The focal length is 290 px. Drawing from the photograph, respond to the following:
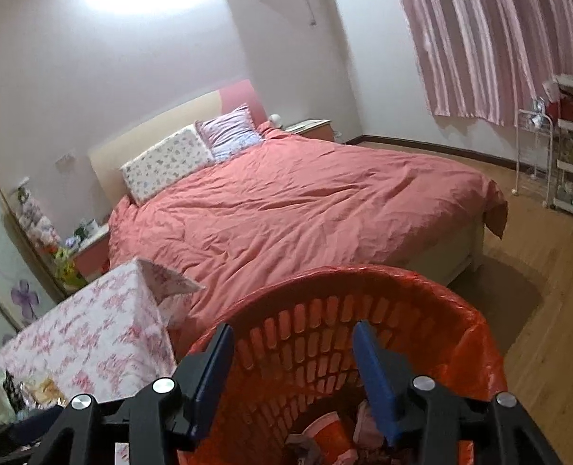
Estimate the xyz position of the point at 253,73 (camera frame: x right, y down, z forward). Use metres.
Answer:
(-0.306, -1.467, 2.376)

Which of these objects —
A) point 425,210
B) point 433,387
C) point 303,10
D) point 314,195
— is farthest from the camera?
point 303,10

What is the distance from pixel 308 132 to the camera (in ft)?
7.89

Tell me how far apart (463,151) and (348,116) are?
4.362ft

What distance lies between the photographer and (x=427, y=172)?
99.0cm

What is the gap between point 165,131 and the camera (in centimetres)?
210.8

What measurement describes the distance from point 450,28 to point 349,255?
2100 mm

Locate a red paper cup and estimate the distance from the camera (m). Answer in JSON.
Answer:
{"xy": [332, 438], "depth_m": 0.313}

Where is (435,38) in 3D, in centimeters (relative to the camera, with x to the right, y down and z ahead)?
(113.7, -156.3, 168.7)

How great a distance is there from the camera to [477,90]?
165.3 centimetres

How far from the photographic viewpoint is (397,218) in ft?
2.65

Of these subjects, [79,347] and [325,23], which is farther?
[325,23]

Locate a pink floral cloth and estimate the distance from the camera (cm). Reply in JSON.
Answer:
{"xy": [96, 339], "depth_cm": 32.4}

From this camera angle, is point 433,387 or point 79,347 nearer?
point 433,387

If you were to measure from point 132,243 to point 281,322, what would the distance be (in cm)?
129.3

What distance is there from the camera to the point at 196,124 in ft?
7.16

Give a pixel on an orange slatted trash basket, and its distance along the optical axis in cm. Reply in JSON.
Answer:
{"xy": [476, 325], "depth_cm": 18.3}

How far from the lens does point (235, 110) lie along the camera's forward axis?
90.32 inches

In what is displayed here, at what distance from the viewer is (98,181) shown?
200.8 cm

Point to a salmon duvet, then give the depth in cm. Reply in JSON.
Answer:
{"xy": [304, 203], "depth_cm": 111.4}

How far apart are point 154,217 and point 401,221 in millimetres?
1380
